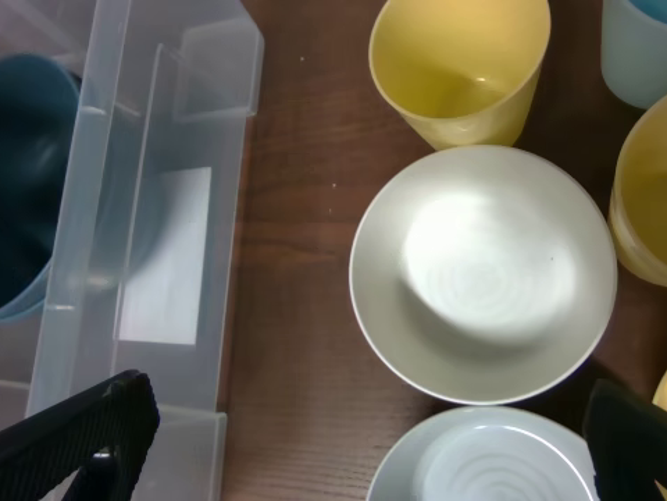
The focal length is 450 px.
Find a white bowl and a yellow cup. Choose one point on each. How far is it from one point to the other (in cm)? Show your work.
White bowl: pixel (484, 256), depth ≈ 24.8 cm
Yellow cup: pixel (456, 49), depth ≈ 24.1 cm
Gap in the image plane ≈ 11.3 cm
Depth gap = 24.8 − 24.1 = 0.7 cm
Total distance = √(gap in the image plane² + depth gap²) = √(11.3² + 0.7²) = 11.3 cm
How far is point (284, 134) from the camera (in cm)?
30.8
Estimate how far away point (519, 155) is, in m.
0.21
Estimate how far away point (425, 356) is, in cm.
23.4
